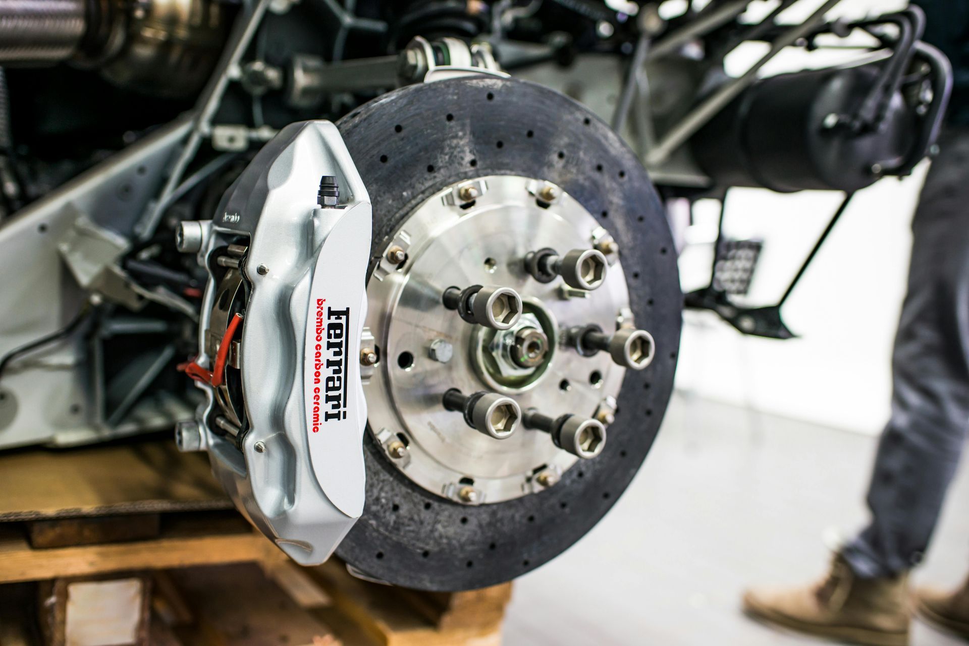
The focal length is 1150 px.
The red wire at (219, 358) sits 31.6 inches from the camera.
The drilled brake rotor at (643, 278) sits 38.7 inches from the camera.
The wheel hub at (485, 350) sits 35.0 inches from the camera.
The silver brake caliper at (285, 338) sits 30.5 inches from the camera.
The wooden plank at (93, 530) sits 38.9 inches from the camera.
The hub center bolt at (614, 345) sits 35.4 inches from the camera.
